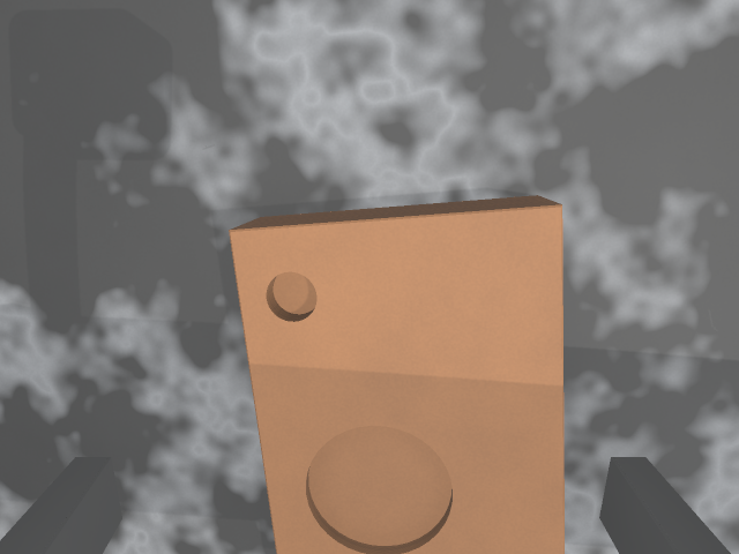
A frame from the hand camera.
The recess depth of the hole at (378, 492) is 4 mm.
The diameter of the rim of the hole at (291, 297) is 14 mm.
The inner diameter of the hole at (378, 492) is 42 mm.
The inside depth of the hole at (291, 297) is 7 mm.
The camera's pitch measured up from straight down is 14 deg.
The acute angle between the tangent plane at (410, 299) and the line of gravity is 90 deg.
